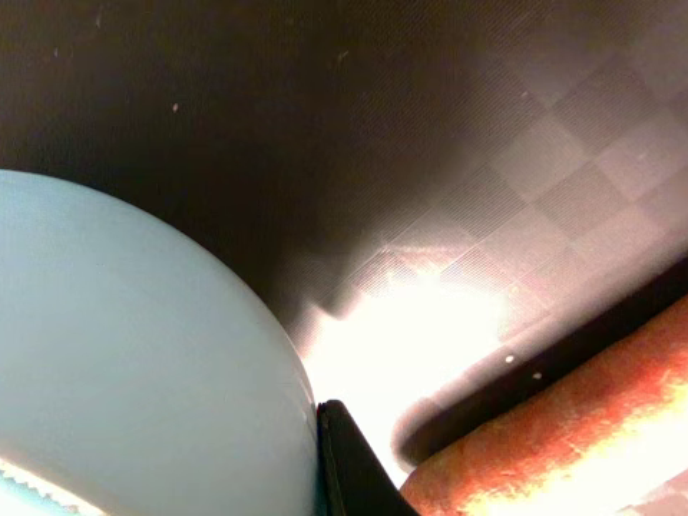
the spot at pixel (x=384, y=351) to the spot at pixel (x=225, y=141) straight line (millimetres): 61
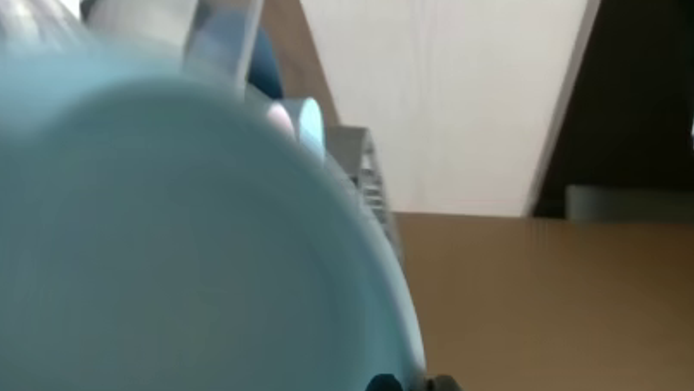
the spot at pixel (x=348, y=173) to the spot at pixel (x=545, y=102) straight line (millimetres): 391
